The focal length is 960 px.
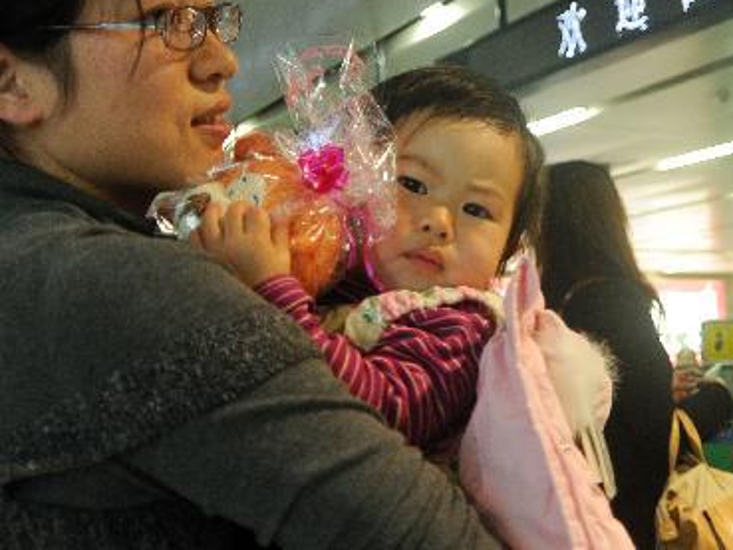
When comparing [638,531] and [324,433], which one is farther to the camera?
[638,531]

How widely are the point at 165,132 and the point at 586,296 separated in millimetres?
1380

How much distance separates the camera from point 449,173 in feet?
4.10

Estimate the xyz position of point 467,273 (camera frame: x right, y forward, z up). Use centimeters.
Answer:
(13, 122, 0)

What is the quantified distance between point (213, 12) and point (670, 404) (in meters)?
1.48

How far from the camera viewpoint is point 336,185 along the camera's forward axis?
3.63ft

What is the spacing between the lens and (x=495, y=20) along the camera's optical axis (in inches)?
200

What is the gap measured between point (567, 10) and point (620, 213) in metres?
1.63

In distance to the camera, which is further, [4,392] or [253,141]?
[253,141]

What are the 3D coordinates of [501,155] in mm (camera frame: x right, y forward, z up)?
(180, 1275, 159)

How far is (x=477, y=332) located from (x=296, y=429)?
36 centimetres

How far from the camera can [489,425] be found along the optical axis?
0.85m

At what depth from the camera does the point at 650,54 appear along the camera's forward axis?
561cm

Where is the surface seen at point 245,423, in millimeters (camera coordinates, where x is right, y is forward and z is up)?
(-82, 665, -101)

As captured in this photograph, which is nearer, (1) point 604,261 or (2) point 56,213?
(2) point 56,213

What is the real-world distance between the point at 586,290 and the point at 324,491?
5.21 ft

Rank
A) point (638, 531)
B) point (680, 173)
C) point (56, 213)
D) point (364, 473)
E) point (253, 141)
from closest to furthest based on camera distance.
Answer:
point (364, 473) → point (56, 213) → point (253, 141) → point (638, 531) → point (680, 173)

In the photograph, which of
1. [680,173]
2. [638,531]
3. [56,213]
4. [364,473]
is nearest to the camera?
[364,473]

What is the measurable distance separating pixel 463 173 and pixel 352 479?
2.18 ft

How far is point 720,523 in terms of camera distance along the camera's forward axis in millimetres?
2326

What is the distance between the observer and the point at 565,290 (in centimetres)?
223

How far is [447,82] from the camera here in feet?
4.30

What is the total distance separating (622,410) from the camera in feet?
6.68
